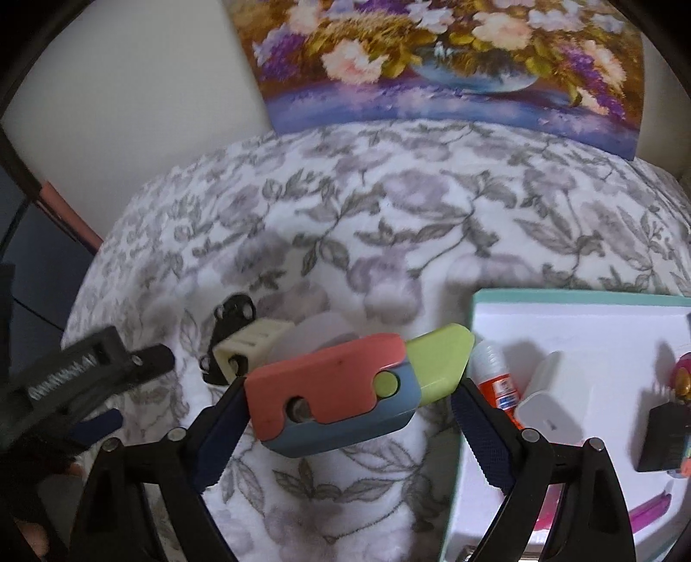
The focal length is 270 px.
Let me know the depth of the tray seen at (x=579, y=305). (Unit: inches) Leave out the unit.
5.1
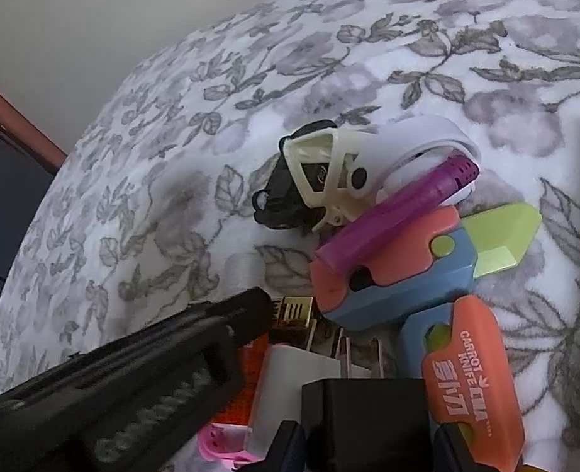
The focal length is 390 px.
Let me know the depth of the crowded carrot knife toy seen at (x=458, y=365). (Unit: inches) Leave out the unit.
4.6
